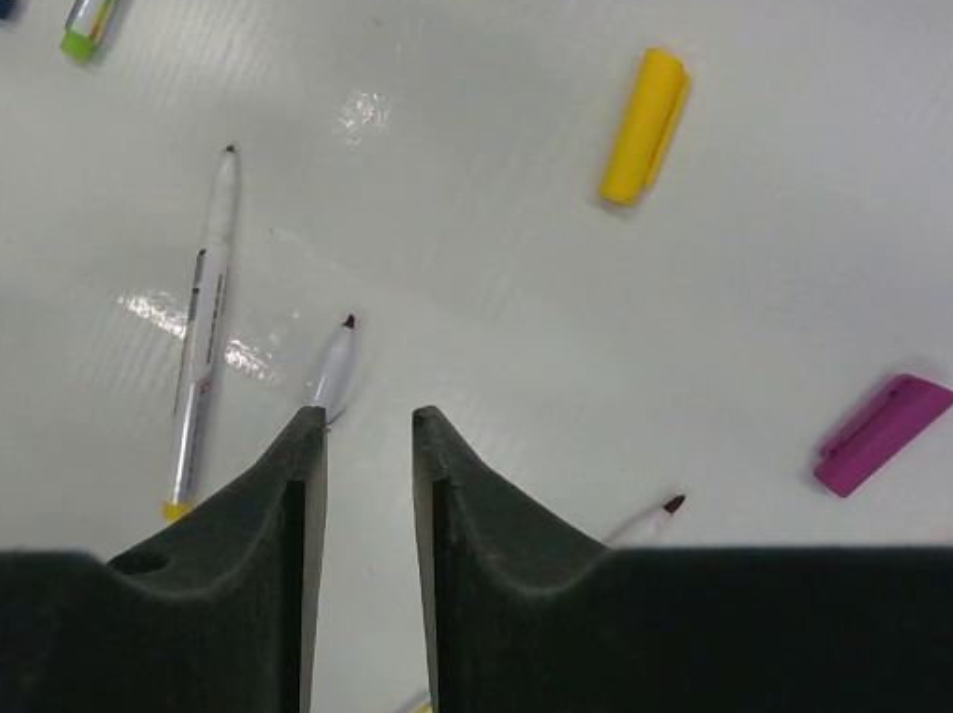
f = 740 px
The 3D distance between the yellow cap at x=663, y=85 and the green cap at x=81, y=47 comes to 17.7 centimeters.
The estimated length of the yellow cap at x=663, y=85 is 4.1 centimeters.
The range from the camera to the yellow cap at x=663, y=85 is 19.9 centimeters.
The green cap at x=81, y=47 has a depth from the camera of 23.2 centimeters.
